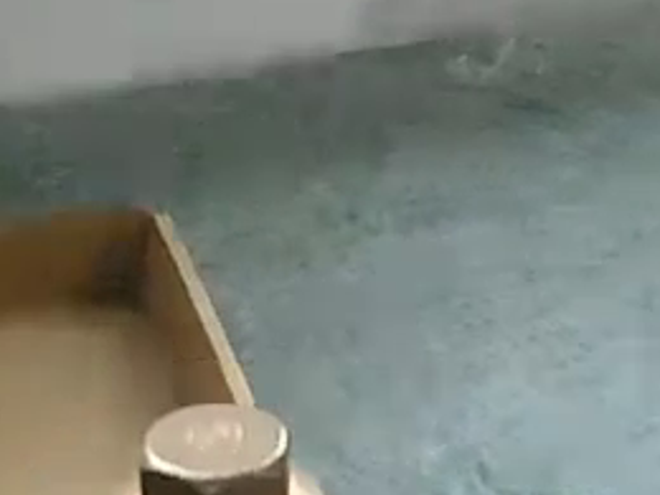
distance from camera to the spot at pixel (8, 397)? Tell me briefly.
Approximately 34.2 centimeters.
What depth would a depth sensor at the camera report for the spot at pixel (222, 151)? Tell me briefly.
That's 49.0 centimeters.
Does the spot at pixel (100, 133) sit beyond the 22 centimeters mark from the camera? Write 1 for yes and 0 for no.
1
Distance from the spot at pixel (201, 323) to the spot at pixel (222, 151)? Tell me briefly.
14.5 centimeters or so.
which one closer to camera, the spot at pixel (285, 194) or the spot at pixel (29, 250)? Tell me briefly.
The spot at pixel (29, 250) is closest.
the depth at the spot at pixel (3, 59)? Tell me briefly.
Around 53.2 centimeters.
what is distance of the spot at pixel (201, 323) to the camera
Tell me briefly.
Looks like 36.1 centimeters.
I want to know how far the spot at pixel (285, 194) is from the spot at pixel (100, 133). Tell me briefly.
That's roughly 8.7 centimeters.
